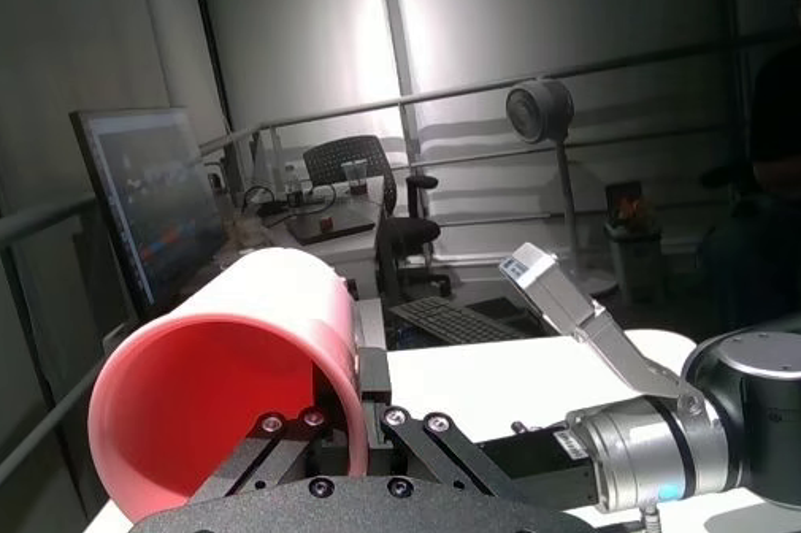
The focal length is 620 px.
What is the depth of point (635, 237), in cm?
252.4
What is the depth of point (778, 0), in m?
2.66
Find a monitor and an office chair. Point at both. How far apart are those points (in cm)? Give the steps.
Monitor: pixel (148, 208), depth ≈ 117.1 cm
Office chair: pixel (408, 235), depth ≈ 297.0 cm
Gap in the image plane ≈ 77.5 cm
Depth gap = 297.0 - 117.1 = 179.9 cm
Total distance = √(gap in the image plane² + depth gap²) = √(77.5² + 179.9²) = 195.9 cm
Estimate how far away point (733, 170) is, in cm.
207.3
